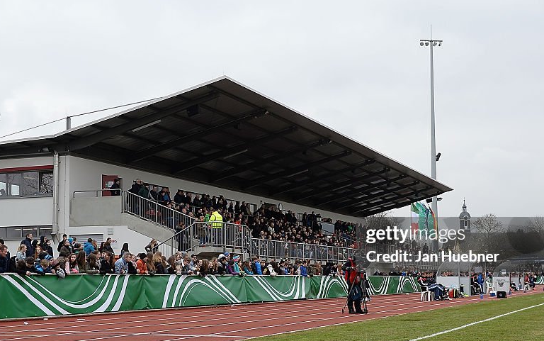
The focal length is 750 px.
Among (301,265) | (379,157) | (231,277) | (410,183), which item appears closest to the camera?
(231,277)

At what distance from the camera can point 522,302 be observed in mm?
32519

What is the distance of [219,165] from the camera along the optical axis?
43.1 m

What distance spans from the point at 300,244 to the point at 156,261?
783 inches

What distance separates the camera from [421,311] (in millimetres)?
25536

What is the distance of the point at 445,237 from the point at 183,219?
1922 inches

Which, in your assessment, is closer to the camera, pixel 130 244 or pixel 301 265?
pixel 130 244

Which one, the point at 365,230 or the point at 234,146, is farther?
the point at 365,230

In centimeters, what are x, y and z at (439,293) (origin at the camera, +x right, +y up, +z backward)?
(859, -628, -3850)

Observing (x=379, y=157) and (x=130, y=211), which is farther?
(x=379, y=157)

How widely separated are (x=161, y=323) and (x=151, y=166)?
2033cm

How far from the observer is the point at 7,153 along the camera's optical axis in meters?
34.6

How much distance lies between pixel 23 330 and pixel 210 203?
24.3m

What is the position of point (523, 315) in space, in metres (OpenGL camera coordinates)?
(7.29, -4.21, -21.72)

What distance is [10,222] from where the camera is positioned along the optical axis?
34.4m

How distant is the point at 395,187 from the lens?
60156mm

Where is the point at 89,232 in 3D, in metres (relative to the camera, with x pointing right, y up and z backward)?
(-7.88, -2.69, -32.71)

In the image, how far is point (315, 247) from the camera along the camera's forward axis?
1869 inches

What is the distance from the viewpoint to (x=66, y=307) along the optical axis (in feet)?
68.6

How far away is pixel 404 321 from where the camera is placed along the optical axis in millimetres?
19545

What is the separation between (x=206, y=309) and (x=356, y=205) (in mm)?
40854

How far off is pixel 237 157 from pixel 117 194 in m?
9.29

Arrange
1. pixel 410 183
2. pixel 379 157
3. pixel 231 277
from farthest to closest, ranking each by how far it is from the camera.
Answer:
1. pixel 410 183
2. pixel 379 157
3. pixel 231 277
